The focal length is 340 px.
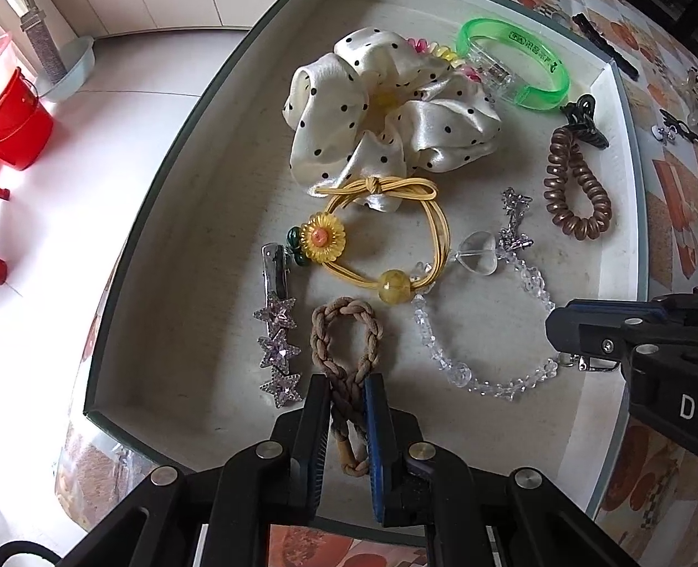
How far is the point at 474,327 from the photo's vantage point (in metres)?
0.135

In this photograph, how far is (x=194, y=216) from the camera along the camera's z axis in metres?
0.139

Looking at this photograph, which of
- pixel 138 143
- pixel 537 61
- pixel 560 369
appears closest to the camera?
pixel 560 369

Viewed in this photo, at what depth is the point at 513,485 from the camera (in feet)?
0.198

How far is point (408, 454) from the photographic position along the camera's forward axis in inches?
2.95

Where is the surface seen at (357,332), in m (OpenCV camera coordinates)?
(0.003, 0.019, 0.133)

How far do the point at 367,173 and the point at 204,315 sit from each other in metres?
0.086

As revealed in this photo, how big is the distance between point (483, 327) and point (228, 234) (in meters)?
0.115

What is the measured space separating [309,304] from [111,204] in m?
0.918

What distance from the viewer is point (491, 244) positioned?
14.2 centimetres

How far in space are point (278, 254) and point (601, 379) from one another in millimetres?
156

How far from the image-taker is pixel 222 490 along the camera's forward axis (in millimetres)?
60

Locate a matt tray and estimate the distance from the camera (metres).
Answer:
(191, 262), 0.136 metres

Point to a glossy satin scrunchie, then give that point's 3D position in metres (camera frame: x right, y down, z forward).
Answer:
(391,112), at (0.017, -0.070, 0.127)

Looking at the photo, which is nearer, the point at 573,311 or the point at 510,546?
the point at 510,546

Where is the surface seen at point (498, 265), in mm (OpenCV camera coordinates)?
(66, -8, 141)

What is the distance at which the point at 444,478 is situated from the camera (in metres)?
0.065

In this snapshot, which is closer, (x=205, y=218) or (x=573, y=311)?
(x=573, y=311)

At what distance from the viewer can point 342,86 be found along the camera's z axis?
0.097 meters
